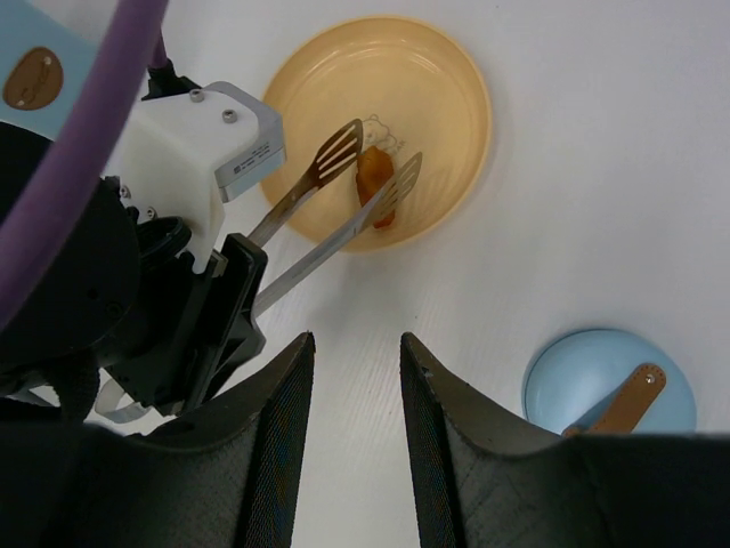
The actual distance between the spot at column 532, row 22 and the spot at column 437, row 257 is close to 21 centimeters.
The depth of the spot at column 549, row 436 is 7 centimeters.
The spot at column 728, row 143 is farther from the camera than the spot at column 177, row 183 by 14 centimeters.
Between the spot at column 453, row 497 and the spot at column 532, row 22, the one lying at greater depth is the spot at column 532, row 22.
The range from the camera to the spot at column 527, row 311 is 34 centimeters.
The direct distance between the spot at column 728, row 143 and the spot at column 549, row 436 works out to 36 centimeters.
